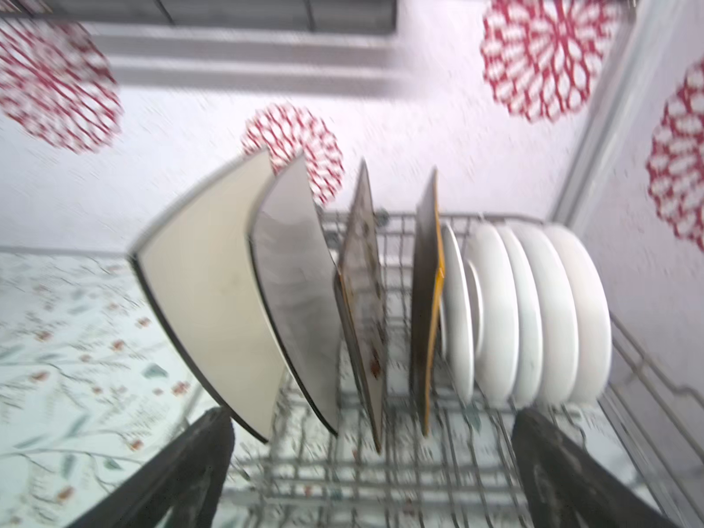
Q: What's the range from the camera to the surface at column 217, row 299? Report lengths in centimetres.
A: 26.6 centimetres
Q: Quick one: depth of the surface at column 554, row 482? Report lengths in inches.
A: 2.9 inches
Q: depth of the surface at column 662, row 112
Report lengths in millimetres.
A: 320 millimetres
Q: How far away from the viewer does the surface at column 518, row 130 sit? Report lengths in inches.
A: 17.0 inches
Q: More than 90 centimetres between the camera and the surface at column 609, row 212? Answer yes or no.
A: no
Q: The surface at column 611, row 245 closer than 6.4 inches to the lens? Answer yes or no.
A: no
